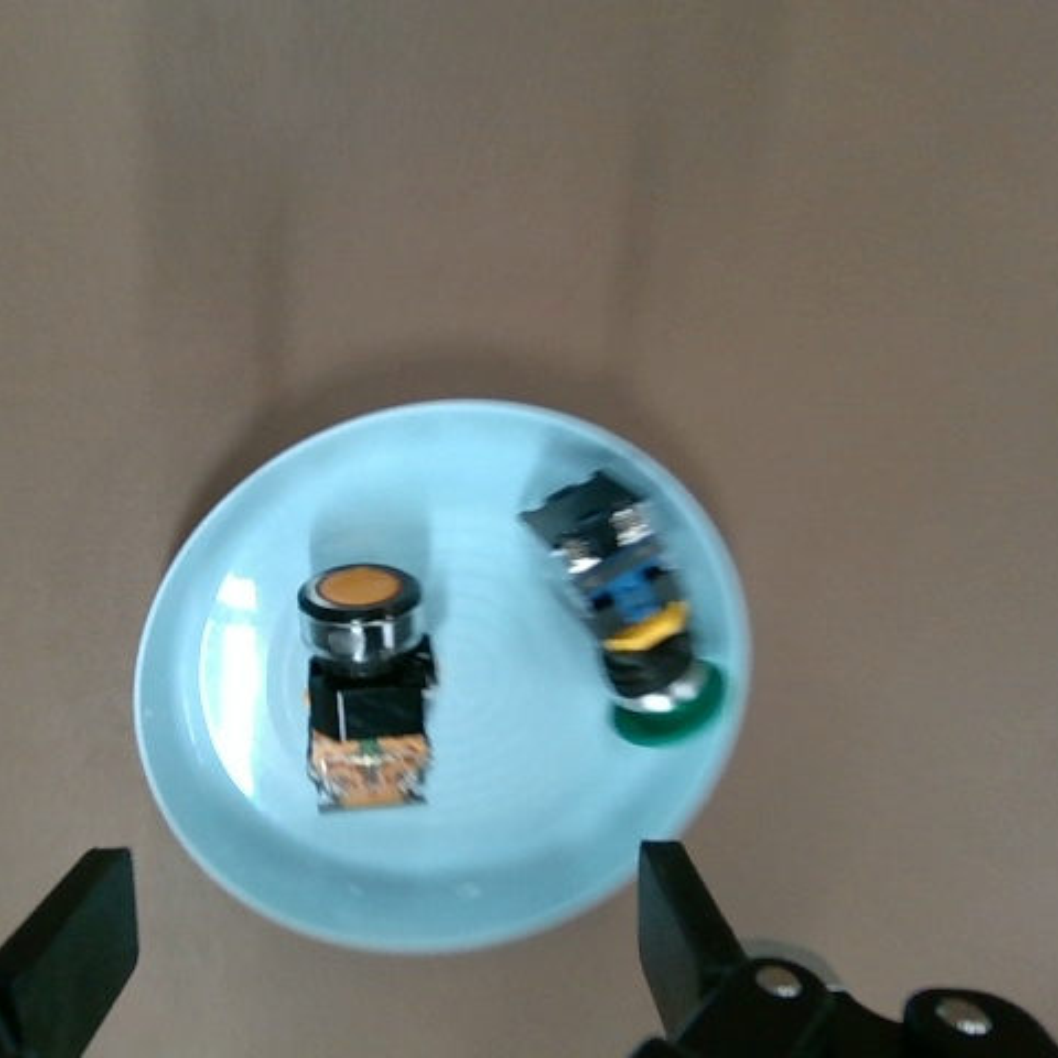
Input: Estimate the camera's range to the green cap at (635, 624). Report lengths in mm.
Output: Around 237 millimeters.
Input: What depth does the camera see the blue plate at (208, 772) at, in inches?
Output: 10.6 inches from the camera.
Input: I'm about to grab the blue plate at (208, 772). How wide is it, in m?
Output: Something like 0.185 meters.
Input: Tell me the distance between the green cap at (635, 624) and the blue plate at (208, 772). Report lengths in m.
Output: ~0.141 meters
